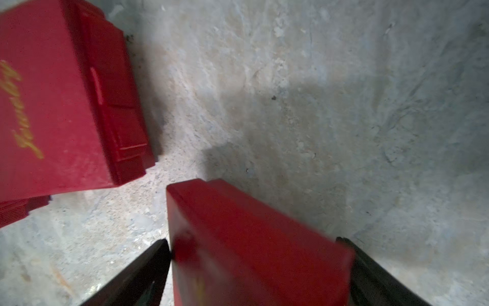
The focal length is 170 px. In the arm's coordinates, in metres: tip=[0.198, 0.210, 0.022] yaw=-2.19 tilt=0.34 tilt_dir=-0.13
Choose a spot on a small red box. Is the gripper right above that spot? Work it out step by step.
Small red box: at (75, 143)
Spot straight below the gripper: (254, 228)
Offset right in the picture ≈ -0.083 m
Offset up in the picture ≈ 0.055 m
Picture right, in the arm's axes = (cos(yaw), sin(yaw)) = (cos(-2.19), sin(-2.19)) = (-0.580, -0.814)
Picture up, in the arm's axes = (-sin(yaw), cos(yaw)) = (0.814, -0.580)
Move = offset right × picture right + offset up × picture up = -0.083 × (-0.580, -0.814) + 0.055 × (0.814, -0.580) = (0.093, 0.036) m
Goal = tip + move = (0.198, 0.210) + (0.093, 0.036) = (0.291, 0.246) m
Length of the move = √(0.093² + 0.036²) = 0.100 m
Lined up (within 0.02 m)? 0.100 ≥ 0.02, so no
